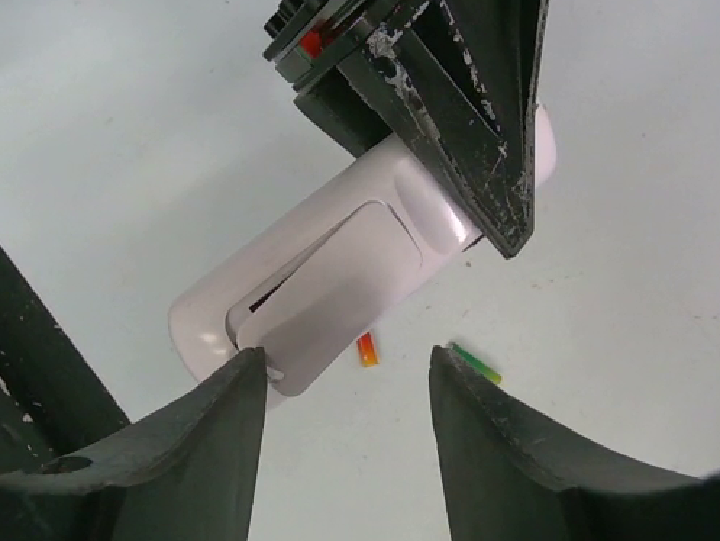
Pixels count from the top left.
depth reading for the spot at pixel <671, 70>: 0.521 metres
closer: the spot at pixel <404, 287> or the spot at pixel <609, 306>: the spot at pixel <404, 287>
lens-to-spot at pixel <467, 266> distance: 0.418 metres
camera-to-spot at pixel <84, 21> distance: 0.377 metres
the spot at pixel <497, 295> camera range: 0.419 metres
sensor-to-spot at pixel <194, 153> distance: 0.379 metres
